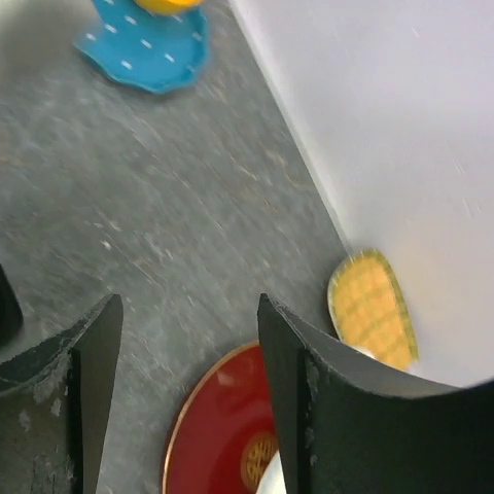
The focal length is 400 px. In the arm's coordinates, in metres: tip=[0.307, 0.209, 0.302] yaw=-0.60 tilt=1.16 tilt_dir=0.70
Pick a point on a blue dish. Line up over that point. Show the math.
Blue dish: at (154, 54)
Spot straight below the gripper: (35, 325)
Offset right in the picture ~ 0.111 m
Offset up in the picture ~ 0.330 m
Picture right, in the arm's axes = (cos(yaw), sin(yaw)) = (cos(-0.60), sin(-0.60)) = (0.825, -0.565)
Picture up, in the arm's axes = (-sin(yaw), cos(yaw)) = (0.565, 0.825)
Move = offset right * picture right + offset up * picture up = 0.111 * (0.825, -0.565) + 0.330 * (0.565, 0.825) = (0.278, 0.210) m
Goal = tip + move = (0.307, 0.209) + (0.278, 0.210) = (0.585, 0.419) m
Distance to move = sqrt(0.278**2 + 0.210**2) = 0.348 m
Already lined up (within 0.02 m)? 0.348 >= 0.02, so no
